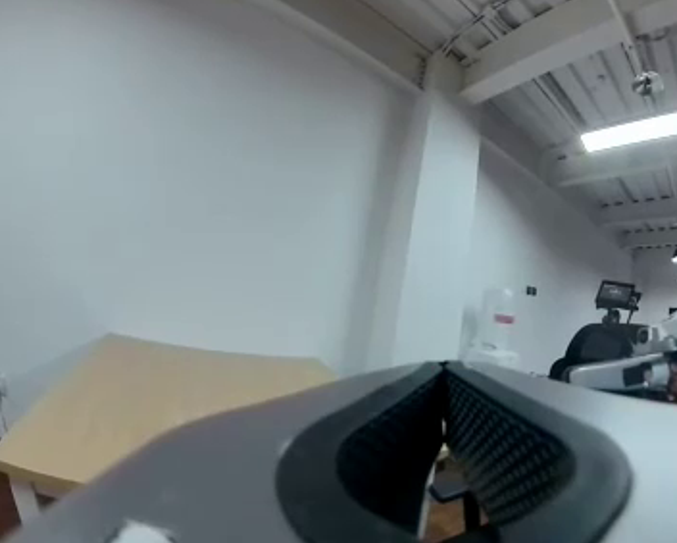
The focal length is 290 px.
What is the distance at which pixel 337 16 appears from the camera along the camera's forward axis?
1372mm

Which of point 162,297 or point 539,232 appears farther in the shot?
point 539,232

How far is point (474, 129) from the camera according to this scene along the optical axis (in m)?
1.74

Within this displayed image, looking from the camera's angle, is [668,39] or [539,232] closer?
[668,39]

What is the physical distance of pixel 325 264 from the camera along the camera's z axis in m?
1.59

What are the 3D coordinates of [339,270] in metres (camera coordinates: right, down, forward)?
(0.003, -0.004, 1.614)

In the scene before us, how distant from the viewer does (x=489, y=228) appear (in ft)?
7.14

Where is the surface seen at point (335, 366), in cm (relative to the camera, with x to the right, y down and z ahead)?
(-2.8, 52.2, 162.5)

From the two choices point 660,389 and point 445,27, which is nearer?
point 660,389

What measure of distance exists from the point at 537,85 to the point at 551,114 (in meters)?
0.43

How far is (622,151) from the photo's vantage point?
6.009 feet

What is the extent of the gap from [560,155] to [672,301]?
12.588 ft

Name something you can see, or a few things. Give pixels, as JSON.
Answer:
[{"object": "table", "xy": [137, 401]}]

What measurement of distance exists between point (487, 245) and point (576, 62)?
1.62 m

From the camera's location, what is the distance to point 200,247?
4.407ft

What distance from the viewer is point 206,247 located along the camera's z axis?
135.2cm

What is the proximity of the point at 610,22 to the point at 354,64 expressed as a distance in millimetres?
1503

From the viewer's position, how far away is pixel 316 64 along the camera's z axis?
1479 millimetres
